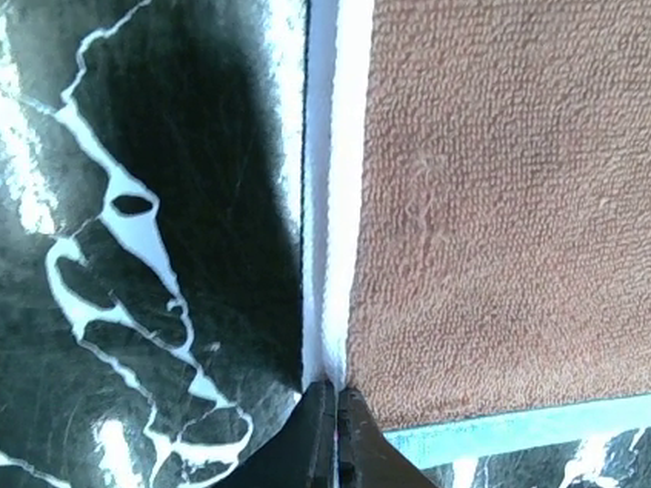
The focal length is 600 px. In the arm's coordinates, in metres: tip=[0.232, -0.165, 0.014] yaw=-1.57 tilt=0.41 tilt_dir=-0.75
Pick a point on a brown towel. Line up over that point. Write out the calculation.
Brown towel: at (597, 219)
Spot straight below the gripper: (337, 403)
Error right in the image ≈ 0.059 m
Error up in the image ≈ 0.045 m
Image right, in the arm's axes = (cos(yaw), sin(yaw)) = (cos(-1.57), sin(-1.57)) = (0.001, -1.000)
Image up, in the arm's axes = (-sin(yaw), cos(yaw)) = (1.000, 0.001)
Move = error right * image right + error up * image up = 0.059 * (0.001, -1.000) + 0.045 * (1.000, 0.001) = (0.045, -0.059) m
New position = tip + move = (0.232, -0.165) + (0.045, -0.059) = (0.277, -0.224) m
Length of the move = sqrt(0.045^2 + (-0.059)^2) = 0.074 m
Lined up to begin with (within 0.02 m)? 0.074 >= 0.02, so no
